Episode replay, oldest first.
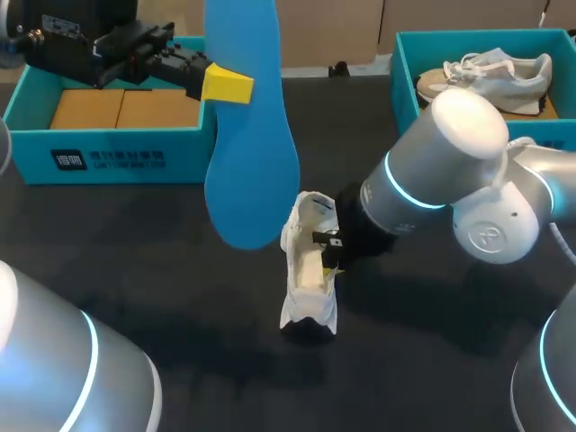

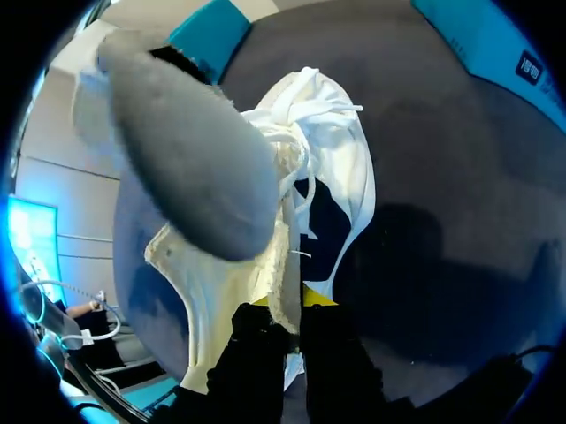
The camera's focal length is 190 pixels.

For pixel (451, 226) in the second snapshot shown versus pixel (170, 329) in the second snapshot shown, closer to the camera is pixel (451, 226) in the second snapshot shown.
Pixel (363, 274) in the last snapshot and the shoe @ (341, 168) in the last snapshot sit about 88 millimetres from each other.
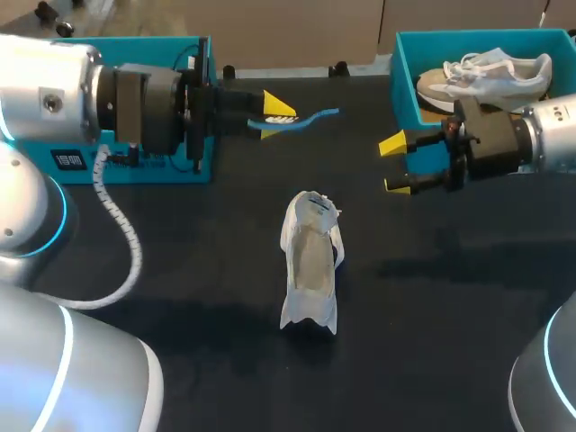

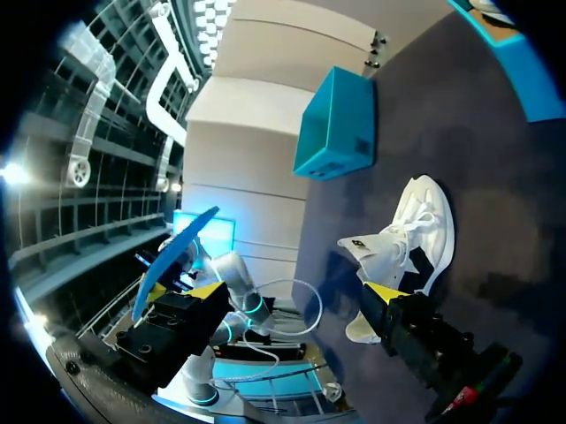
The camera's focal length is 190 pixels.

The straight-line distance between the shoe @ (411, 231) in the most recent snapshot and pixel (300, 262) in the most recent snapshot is 793 millimetres.
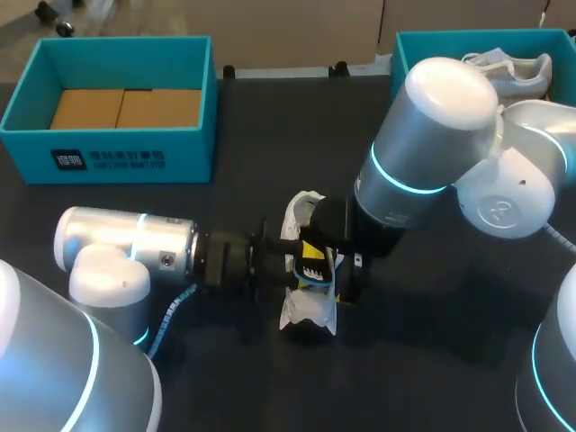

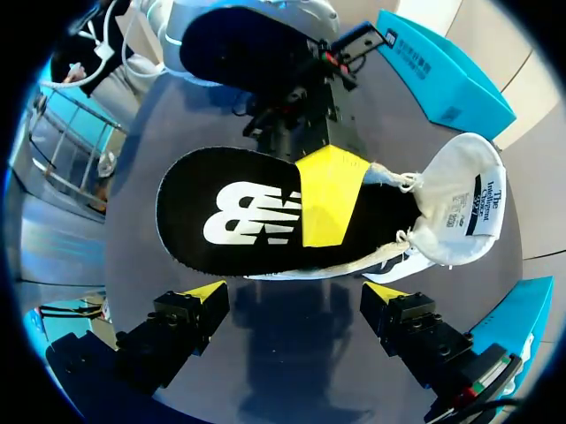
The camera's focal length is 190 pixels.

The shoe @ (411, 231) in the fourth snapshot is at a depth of 216 millimetres.
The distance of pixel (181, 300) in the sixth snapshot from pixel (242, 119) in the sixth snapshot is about 268 millimetres.
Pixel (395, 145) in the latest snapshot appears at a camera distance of 245 millimetres.
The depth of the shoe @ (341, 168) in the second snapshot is 118 millimetres.
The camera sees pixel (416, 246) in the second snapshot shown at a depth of 127 millimetres.
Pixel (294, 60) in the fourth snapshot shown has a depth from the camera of 1513 millimetres.
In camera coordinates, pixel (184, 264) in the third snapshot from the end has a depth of 332 millimetres.
